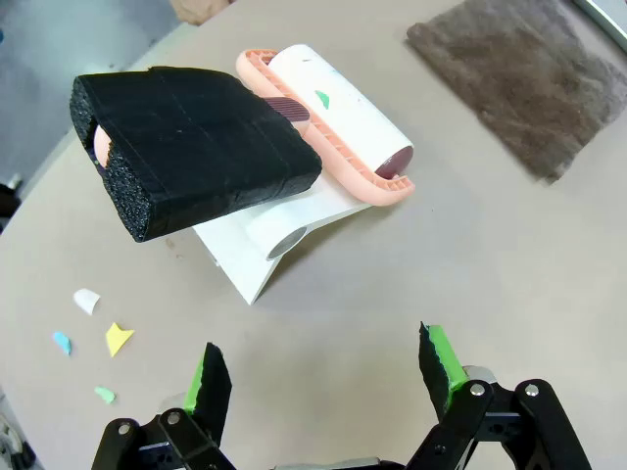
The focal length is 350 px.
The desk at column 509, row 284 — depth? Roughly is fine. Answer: 23 centimetres
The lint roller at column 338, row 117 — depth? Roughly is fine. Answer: 19 centimetres
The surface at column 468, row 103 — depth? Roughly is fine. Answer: 24 centimetres
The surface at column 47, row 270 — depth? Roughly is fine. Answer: 27 centimetres
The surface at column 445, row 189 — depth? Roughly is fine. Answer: 24 centimetres
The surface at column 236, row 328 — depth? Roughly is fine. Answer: 24 centimetres
